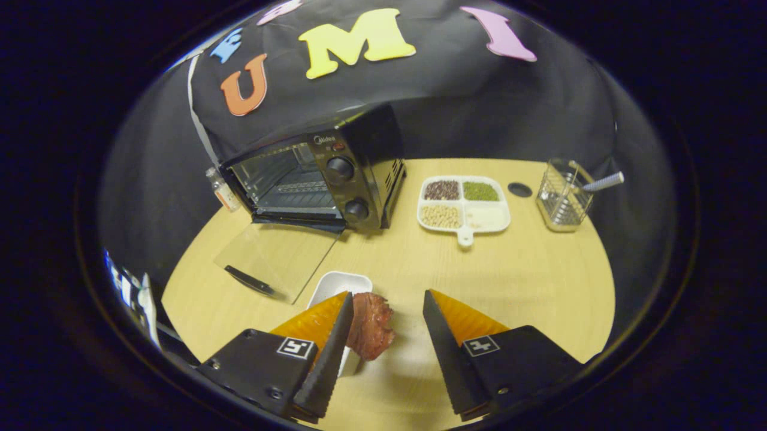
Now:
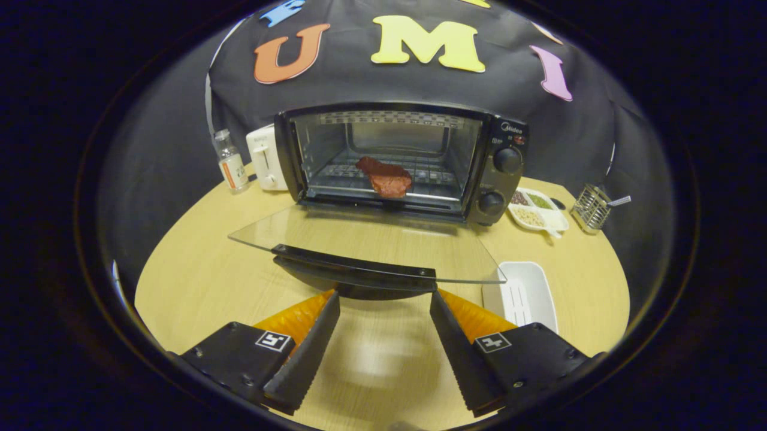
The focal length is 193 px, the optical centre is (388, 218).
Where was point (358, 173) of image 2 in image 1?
[290, 191]
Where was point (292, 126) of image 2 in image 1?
[230, 172]
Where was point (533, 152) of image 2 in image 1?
[503, 128]
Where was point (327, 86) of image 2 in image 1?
[283, 109]
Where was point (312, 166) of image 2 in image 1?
[257, 192]
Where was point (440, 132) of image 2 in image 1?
hidden
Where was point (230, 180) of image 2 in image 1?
[225, 203]
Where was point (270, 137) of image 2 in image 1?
hidden
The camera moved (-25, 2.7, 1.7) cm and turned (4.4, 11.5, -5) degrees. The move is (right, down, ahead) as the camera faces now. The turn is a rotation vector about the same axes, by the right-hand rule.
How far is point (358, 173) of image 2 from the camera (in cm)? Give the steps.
Match in image 1: (290, 191)
Lens distortion: too large to triangulate
Depth: about 34.8 cm
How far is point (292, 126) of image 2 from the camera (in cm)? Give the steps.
Match in image 1: (230, 172)
Lens distortion: too large to triangulate
Depth: about 22.2 cm
